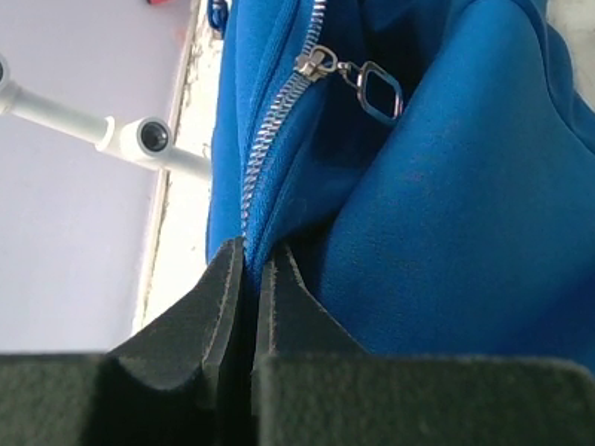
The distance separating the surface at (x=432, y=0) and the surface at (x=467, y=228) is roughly 11.4 centimeters.
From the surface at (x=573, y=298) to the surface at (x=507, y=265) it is 6.9 centimeters.
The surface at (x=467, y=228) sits 18.5 centimeters from the camera.
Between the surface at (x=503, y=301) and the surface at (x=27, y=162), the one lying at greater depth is the surface at (x=27, y=162).
